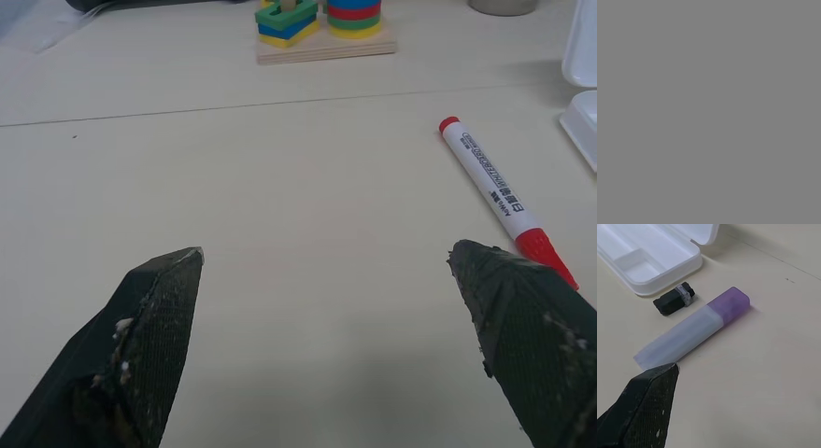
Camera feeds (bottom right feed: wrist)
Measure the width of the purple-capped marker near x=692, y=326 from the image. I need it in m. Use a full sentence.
The span of the purple-capped marker near x=692, y=326 from edge to edge is 0.027 m.
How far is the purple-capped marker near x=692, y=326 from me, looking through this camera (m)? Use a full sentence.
The distance between the lens and the purple-capped marker near x=692, y=326 is 0.217 m.
